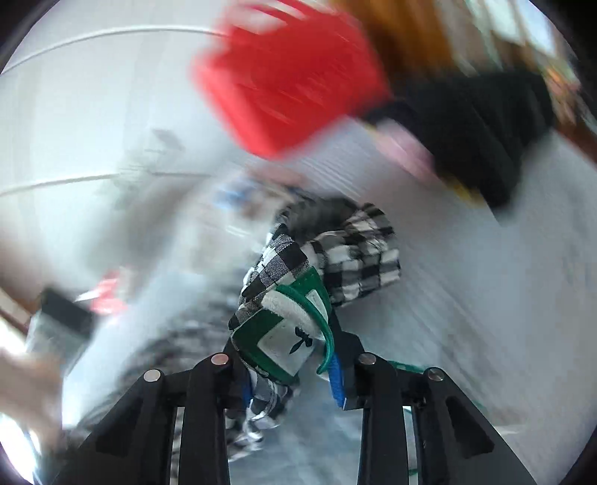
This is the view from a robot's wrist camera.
Question: How far is the red basket at [283, 82] to pixel [199, 101]? Answer 'null' if you can't see it.
Answer: about 34 cm

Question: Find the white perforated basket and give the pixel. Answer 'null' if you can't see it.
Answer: null

